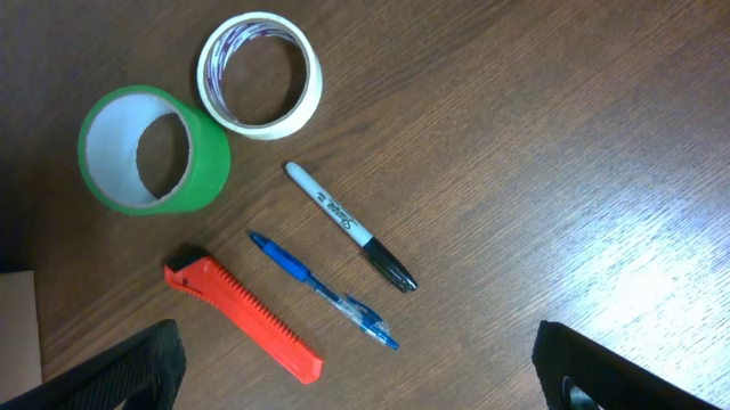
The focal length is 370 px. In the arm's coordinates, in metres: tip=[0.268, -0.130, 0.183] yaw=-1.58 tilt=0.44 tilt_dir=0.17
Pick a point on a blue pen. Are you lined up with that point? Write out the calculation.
Blue pen: pixel (356, 311)
Spot straight below the gripper: (384, 252)
Gap right in the picture ~ -0.021 m
Gap up in the picture ~ -0.047 m
Picture right, in the arm's axes = (cos(yaw), sin(yaw)) = (cos(-1.58), sin(-1.58)) = (-0.009, -1.000)
Picture up, in the arm's axes = (-sin(yaw), cos(yaw)) = (1.000, -0.009)
Move = gap right * picture right + gap up * picture up = -0.021 * (-0.009, -1.000) + (-0.047) * (1.000, -0.009) = (-0.047, 0.021) m
Target = tip + move = (0.268, -0.130) + (-0.047, 0.021) = (0.221, -0.109) m
Length of the move = sqrt((-0.047)**2 + 0.021**2) = 0.051 m
Lined up (within 0.02 m)? 0.051 >= 0.02, so no
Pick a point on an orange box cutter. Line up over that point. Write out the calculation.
Orange box cutter: pixel (196, 275)
Spot straight below the gripper: (384, 252)
Gap right in the picture ~ -0.144 m
Gap up in the picture ~ -0.019 m
Picture right, in the arm's axes = (cos(yaw), sin(yaw)) = (cos(-1.58), sin(-1.58)) = (-0.009, -1.000)
Picture up, in the arm's axes = (-sin(yaw), cos(yaw)) = (1.000, -0.009)
Move = gap right * picture right + gap up * picture up = -0.144 * (-0.009, -1.000) + (-0.019) * (1.000, -0.009) = (-0.018, 0.144) m
Target = tip + move = (0.268, -0.130) + (-0.018, 0.144) = (0.250, 0.014) m
Length of the move = sqrt((-0.018)**2 + 0.144**2) = 0.145 m
Already lined up (within 0.02 m)? 0.145 >= 0.02, so no
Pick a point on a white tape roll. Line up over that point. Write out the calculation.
White tape roll: pixel (249, 26)
Spot straight below the gripper: (384, 252)
Gap right in the picture ~ -0.102 m
Gap up in the picture ~ 0.170 m
Picture right, in the arm's axes = (cos(yaw), sin(yaw)) = (cos(-1.58), sin(-1.58)) = (-0.009, -1.000)
Picture up, in the arm's axes = (-sin(yaw), cos(yaw)) = (1.000, -0.009)
Move = gap right * picture right + gap up * picture up = -0.102 * (-0.009, -1.000) + 0.170 * (1.000, -0.009) = (0.171, 0.100) m
Target = tip + move = (0.268, -0.130) + (0.171, 0.100) = (0.439, -0.030) m
Length of the move = sqrt(0.171**2 + 0.100**2) = 0.198 m
Already lined up (within 0.02 m)? 0.198 >= 0.02, so no
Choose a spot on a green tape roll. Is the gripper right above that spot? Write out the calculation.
Green tape roll: pixel (126, 112)
Spot straight below the gripper: (384, 252)
Gap right in the picture ~ -0.189 m
Gap up in the picture ~ 0.103 m
Picture right, in the arm's axes = (cos(yaw), sin(yaw)) = (cos(-1.58), sin(-1.58)) = (-0.009, -1.000)
Picture up, in the arm's axes = (-sin(yaw), cos(yaw)) = (1.000, -0.009)
Move = gap right * picture right + gap up * picture up = -0.189 * (-0.009, -1.000) + 0.103 * (1.000, -0.009) = (0.105, 0.188) m
Target = tip + move = (0.268, -0.130) + (0.105, 0.188) = (0.373, 0.058) m
Length of the move = sqrt(0.105**2 + 0.188**2) = 0.215 m
Lined up (within 0.02 m)? 0.215 >= 0.02, so no
